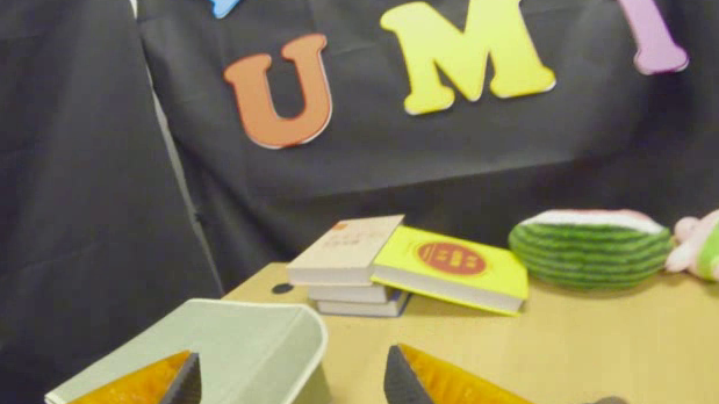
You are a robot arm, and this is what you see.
1. From the camera's viewpoint, is the watermelon plush located at x=590, y=249 closer in than point x=6, y=149? Reply YES or NO.
YES
2. Camera distance of the yellow book located at x=457, y=266? Answer in cm. Reply in plain English.
64.4 centimetres or so.
3. Can you tell how far point x=91, y=204 is from the camera? Answer in cm. Reply in plain English.
Roughly 92.0 centimetres from the viewpoint.
4. If I'm looking through this camera, how far away is point x=130, y=76? Answer in cm. Reply in plain English.
It's about 104.0 centimetres away.
5. between point x=254, y=226 and point x=285, y=87 which is further from camera
Reply in plain English.
Point x=254, y=226 is the more distant one.
6. How far into the scene is point x=426, y=184, counting from the camera? Answer in cm. Reply in plain English.
It's roughly 92.7 centimetres from the lens.
7. Estimate the distance from the camera to point x=66, y=161. Answer in cm. Reply in plain English.
87.3 centimetres.
